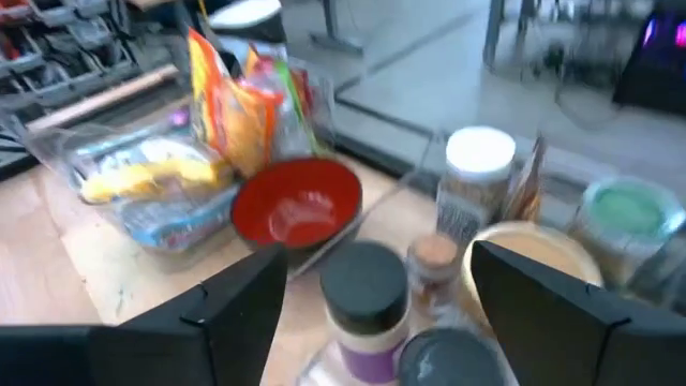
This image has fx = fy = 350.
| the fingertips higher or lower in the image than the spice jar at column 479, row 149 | Lower |
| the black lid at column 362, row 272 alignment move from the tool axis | Left: 0.2 cm, down: 4.1 cm |
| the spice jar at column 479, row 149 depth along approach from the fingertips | 13.7 cm |
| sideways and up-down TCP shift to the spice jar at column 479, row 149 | Right: 8.1 cm, up: 0.1 cm |
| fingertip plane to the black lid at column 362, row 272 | 5.1 cm |
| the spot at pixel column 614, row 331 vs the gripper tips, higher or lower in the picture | Lower |
